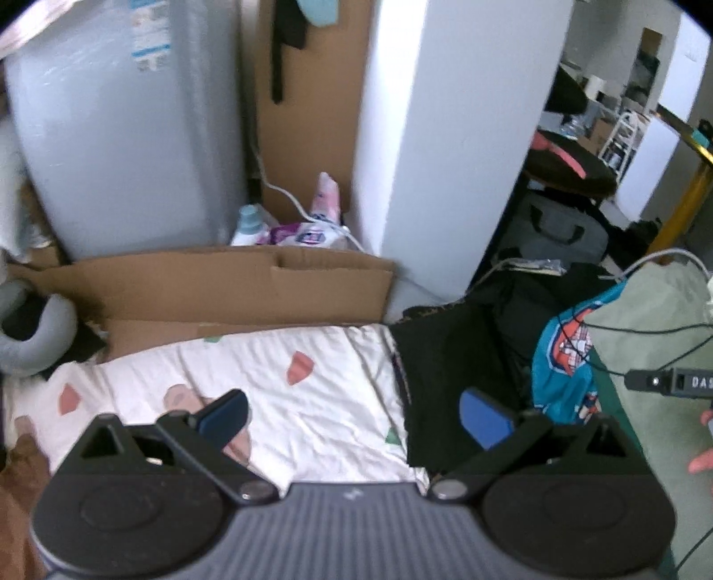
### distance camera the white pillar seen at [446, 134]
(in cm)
43.1 cm

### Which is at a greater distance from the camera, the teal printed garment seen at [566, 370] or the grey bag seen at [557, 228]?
The grey bag

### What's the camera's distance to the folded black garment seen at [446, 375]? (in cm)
56.3 cm

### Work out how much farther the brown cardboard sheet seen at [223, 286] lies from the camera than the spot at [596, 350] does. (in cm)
20.1 cm

